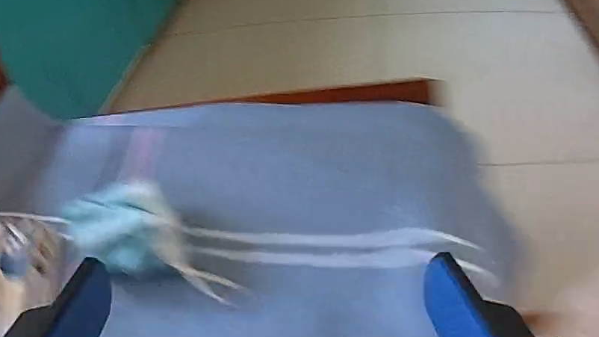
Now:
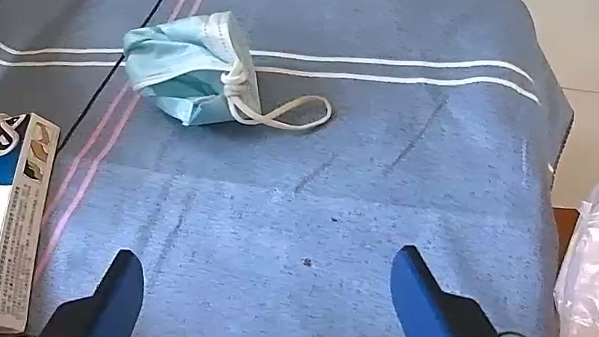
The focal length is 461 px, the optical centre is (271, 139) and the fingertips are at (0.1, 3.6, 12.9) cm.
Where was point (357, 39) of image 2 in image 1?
[287, 213]
